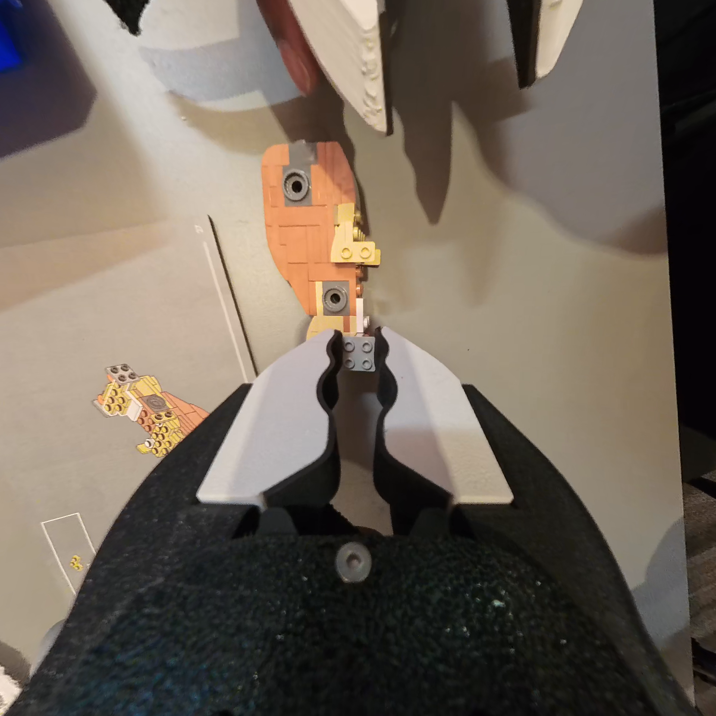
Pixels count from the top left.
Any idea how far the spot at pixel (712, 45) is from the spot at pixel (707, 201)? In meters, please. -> 0.077 metres
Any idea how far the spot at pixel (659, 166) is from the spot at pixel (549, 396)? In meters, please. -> 0.155 metres
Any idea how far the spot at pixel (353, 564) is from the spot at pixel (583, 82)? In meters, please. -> 0.255 metres
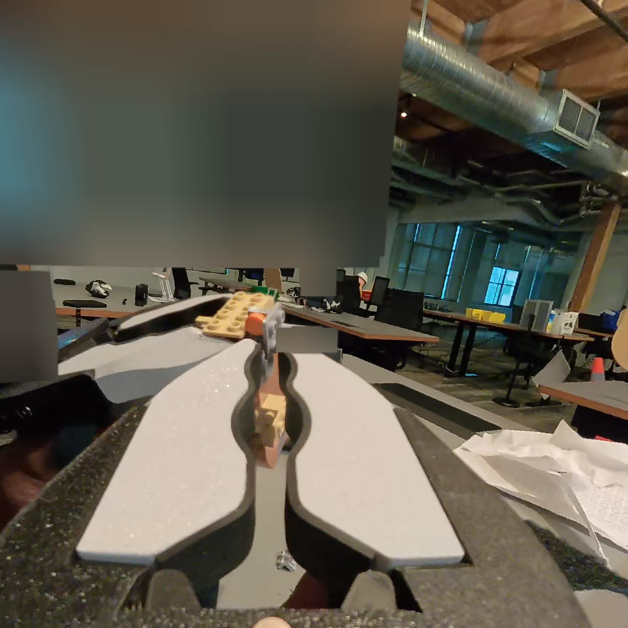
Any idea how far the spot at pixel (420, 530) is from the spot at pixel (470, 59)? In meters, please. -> 4.203 metres
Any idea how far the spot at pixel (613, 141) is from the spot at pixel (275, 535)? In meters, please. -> 6.563 metres
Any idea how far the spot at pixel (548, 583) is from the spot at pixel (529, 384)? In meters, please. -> 5.846 metres
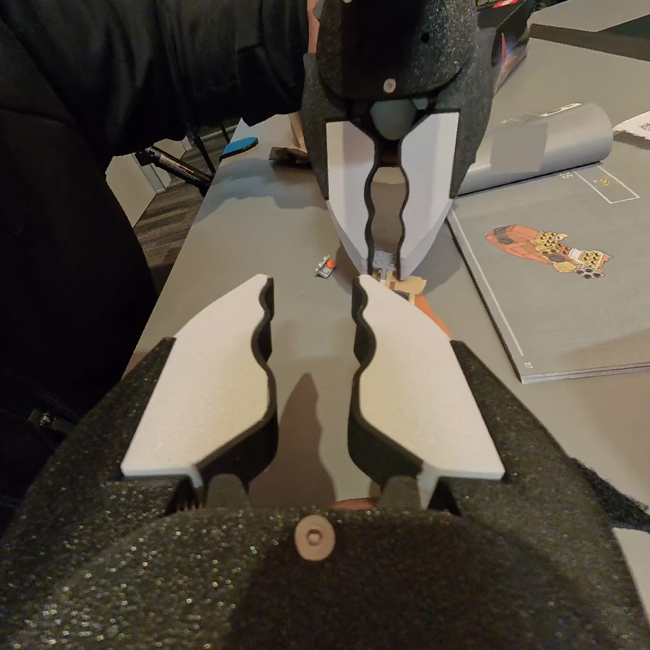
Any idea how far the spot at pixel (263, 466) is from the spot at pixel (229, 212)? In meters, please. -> 0.396 metres
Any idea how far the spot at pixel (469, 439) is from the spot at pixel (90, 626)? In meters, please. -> 0.066 metres
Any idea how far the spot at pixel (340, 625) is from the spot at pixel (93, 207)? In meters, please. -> 0.333 metres
